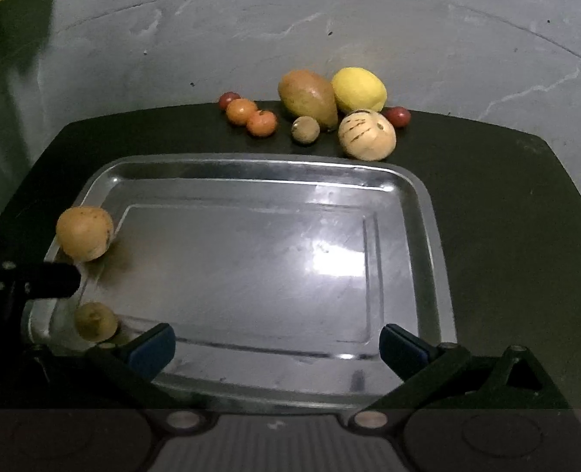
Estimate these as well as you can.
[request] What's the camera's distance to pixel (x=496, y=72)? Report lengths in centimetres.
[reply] It's 29 cm away.
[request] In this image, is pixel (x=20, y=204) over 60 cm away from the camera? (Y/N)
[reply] N
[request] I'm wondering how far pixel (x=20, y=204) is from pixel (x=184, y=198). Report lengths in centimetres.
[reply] My estimate is 22 cm.
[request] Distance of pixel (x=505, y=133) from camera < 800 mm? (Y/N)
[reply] Y
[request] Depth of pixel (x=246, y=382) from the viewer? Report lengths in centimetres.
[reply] The camera is 17 cm from pixel (x=246, y=382).
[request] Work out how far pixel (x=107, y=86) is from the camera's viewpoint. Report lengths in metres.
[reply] About 0.33 m.
